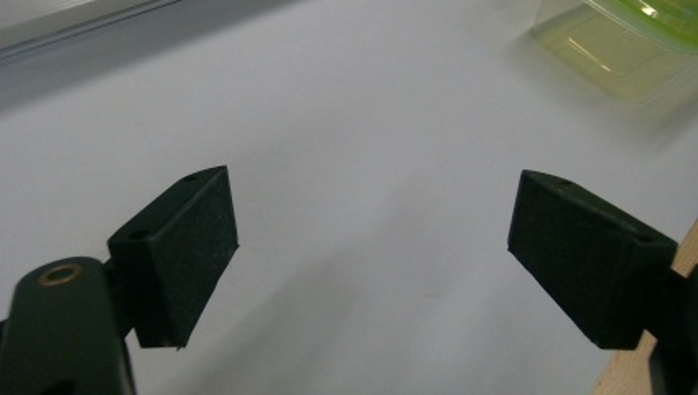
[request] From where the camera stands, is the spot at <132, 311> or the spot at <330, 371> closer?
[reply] Pretty sure it's the spot at <132, 311>.
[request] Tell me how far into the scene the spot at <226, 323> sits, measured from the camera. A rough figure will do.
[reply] Maybe 5 inches.
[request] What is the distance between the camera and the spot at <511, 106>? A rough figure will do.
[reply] About 8 inches from the camera.
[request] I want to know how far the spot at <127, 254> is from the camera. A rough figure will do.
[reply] It's 3 inches away.
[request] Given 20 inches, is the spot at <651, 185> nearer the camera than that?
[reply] Yes.
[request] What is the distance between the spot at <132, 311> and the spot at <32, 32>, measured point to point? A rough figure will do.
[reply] Somewhere around 8 inches.
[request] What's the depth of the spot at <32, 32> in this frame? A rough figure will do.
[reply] That's 8 inches.
